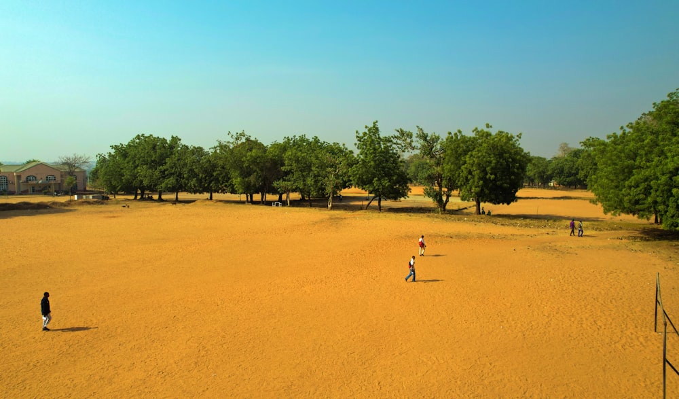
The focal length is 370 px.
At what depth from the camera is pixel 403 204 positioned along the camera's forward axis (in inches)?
2591

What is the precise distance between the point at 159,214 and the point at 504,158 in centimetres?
4189

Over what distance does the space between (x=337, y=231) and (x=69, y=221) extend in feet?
95.2

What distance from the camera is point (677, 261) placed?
72.6ft

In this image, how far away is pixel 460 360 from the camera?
38.3 feet

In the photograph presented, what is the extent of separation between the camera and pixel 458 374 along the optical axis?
11.0 m

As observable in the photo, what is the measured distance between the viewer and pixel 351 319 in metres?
14.7

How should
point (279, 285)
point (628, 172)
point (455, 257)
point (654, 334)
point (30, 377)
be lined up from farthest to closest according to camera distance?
point (628, 172) → point (455, 257) → point (279, 285) → point (654, 334) → point (30, 377)

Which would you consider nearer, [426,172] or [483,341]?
[483,341]

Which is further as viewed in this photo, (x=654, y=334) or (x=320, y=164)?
(x=320, y=164)

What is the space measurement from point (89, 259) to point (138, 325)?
13333 mm

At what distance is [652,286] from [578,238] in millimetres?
12266

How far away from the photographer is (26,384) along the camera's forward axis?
10.5 metres

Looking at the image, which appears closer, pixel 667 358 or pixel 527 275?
pixel 667 358

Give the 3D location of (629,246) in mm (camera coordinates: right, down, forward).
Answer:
(20406, 3301, 26344)

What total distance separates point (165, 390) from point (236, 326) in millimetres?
3983

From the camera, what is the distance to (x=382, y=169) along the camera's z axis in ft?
160

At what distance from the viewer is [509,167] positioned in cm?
4203

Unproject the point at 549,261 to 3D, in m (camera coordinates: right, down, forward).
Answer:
(12.66, 3.72, 22.52)

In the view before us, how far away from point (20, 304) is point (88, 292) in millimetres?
2462

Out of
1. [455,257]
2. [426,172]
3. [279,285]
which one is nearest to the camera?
[279,285]

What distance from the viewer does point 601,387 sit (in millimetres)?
10281

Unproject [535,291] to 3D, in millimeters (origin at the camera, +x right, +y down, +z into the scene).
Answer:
(9145, 4311, 17453)
